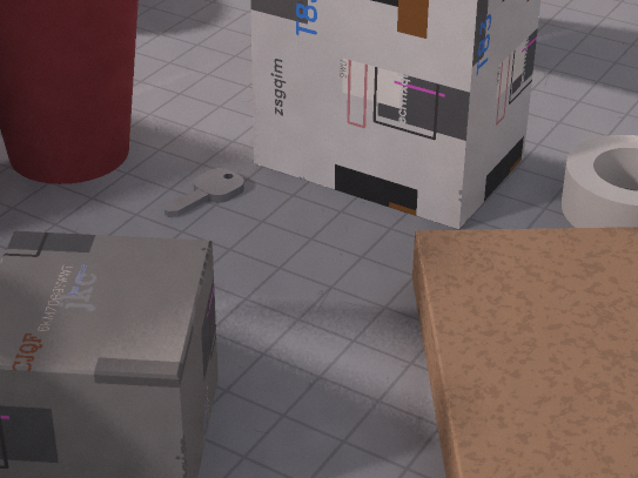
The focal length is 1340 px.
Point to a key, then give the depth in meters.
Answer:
[209,190], 0.530 meters

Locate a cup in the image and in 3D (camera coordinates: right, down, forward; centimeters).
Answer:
[56, 44], at (-9.8, -7.3, 49.6)

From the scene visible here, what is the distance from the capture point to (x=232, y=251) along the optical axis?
1.649 ft

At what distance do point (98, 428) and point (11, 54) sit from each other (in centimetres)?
18.8

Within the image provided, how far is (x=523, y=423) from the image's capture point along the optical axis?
0.394m

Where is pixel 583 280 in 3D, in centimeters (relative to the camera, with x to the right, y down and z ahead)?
(8.9, 1.4, 45.2)

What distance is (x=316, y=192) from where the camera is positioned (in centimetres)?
53.7

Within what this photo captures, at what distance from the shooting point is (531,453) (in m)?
0.383

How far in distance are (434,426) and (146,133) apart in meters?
0.214

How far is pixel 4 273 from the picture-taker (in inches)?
15.53

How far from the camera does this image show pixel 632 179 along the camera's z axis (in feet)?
1.766

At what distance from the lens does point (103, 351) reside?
365mm

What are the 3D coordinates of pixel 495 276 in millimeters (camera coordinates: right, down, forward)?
(59, 13, 453)

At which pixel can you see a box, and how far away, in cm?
(91, 377), 35.9 cm

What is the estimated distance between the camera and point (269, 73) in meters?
0.525
